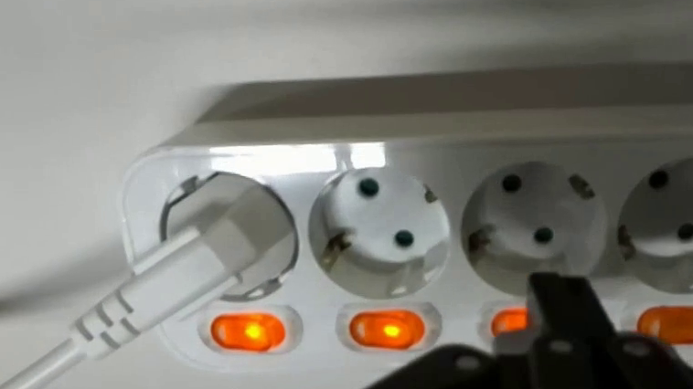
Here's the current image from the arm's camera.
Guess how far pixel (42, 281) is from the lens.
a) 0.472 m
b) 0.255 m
b
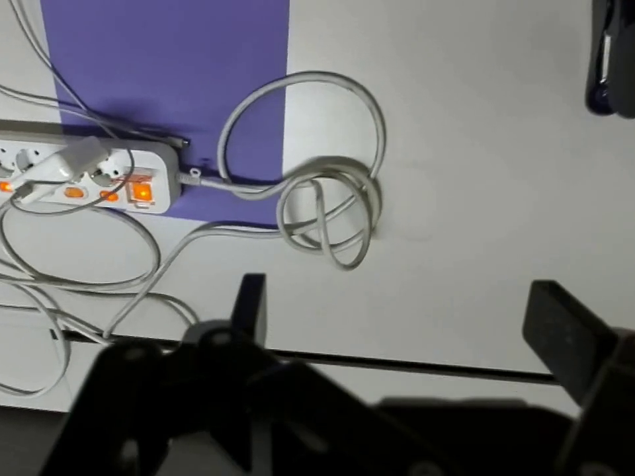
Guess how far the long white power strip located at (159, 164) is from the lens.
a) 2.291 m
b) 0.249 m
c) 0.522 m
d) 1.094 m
c
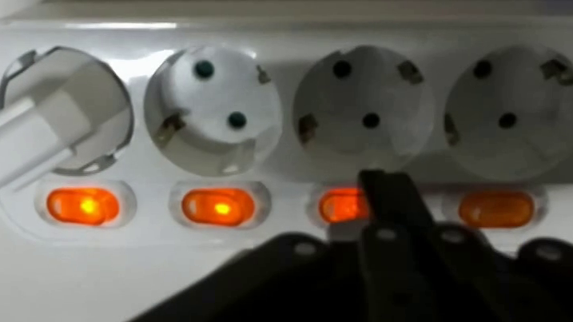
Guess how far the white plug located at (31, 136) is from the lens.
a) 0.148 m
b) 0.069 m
a
